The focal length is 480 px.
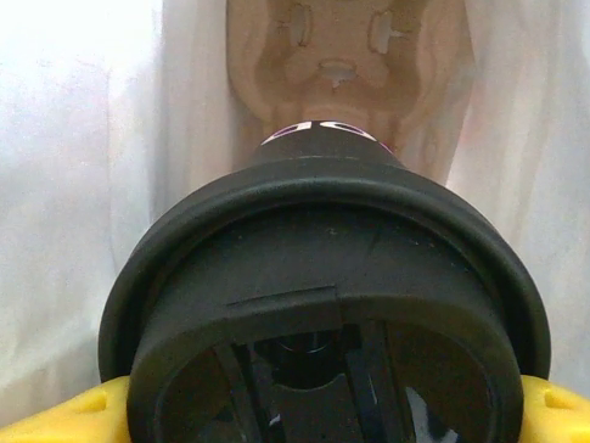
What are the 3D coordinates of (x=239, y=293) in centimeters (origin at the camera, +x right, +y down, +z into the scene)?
(-0.8, 1.0, 6.9)

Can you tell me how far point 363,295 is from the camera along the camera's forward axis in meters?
0.065

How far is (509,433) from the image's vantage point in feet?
0.259

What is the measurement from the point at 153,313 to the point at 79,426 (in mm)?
20

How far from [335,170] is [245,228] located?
1.8 cm

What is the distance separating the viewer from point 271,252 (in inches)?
2.90

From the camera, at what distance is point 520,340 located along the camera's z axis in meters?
0.089

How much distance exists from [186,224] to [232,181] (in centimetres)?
1.0

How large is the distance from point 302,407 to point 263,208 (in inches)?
1.29

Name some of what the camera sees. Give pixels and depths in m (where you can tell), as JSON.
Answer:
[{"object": "moulded cup carrier", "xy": [343, 27]}, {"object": "takeout coffee", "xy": [325, 307], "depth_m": 0.065}]

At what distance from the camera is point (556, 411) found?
7.4 centimetres

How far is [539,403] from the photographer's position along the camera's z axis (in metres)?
0.078

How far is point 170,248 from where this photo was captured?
3.16 inches

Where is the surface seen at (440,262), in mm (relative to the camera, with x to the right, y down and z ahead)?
(23, 6, 75)

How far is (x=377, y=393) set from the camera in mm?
74

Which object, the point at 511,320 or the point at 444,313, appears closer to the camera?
the point at 444,313
